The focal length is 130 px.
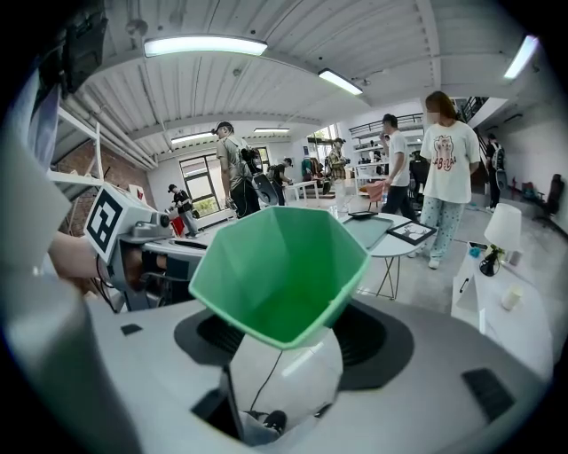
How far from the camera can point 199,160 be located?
3885 millimetres

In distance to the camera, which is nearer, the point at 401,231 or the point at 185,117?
the point at 401,231

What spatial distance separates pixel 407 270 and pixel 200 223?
5.071m

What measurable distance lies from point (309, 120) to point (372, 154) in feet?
7.534

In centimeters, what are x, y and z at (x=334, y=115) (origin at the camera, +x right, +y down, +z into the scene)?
(152.3, -359.2, 351.7)

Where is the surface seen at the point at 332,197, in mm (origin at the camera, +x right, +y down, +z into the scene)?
(1506, -953, 4309)

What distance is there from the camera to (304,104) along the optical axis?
273.8 cm

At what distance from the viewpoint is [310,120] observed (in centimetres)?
372.3

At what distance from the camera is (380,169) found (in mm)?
3156

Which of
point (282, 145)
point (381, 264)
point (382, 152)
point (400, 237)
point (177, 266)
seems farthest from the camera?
point (282, 145)

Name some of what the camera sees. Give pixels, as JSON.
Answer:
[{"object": "cup", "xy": [279, 267]}]

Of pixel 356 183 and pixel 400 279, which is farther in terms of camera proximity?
pixel 356 183

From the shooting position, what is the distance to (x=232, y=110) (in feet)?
7.986

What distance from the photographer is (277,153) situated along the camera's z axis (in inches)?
198.89

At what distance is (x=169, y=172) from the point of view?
11.034 ft

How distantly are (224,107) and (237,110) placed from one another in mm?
365

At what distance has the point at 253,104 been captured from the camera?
2.391 metres

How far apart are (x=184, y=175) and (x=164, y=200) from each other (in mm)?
1076
